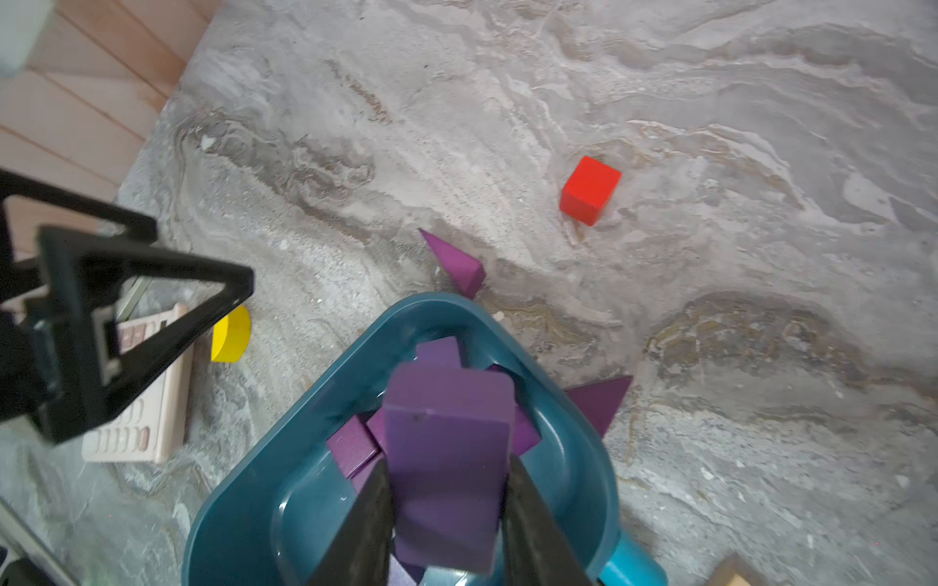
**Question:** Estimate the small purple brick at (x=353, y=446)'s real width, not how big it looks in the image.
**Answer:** 3.1 cm

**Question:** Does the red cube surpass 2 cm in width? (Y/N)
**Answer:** Y

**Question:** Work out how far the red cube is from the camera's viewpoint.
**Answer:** 23.3 cm

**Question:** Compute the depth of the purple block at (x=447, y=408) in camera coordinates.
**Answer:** 7.4 cm

